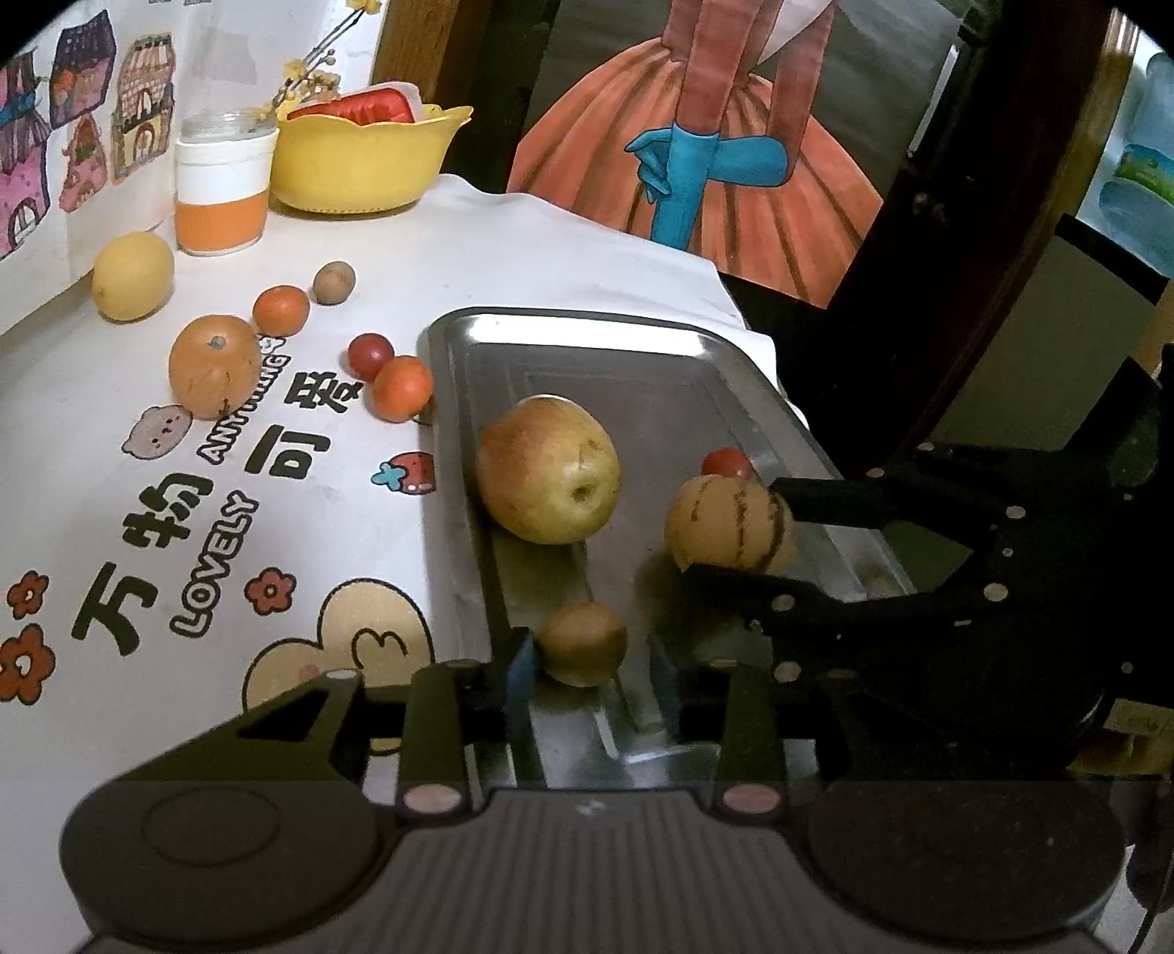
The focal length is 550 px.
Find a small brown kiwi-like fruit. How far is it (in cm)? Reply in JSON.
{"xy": [585, 637], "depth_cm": 15.4}
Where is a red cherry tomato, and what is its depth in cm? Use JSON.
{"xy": [368, 352], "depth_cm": 24.5}
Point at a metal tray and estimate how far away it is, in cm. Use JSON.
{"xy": [674, 392], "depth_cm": 32.0}
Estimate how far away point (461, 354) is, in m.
0.289
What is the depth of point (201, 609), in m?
0.148
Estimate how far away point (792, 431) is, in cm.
30.5
